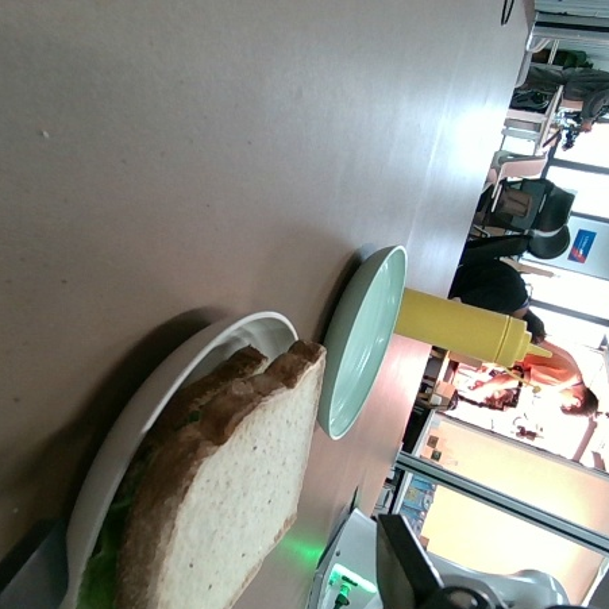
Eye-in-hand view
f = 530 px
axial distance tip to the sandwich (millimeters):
36
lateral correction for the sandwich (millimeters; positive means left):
8
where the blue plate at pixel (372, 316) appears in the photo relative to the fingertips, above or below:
above
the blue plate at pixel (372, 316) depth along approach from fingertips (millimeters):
408
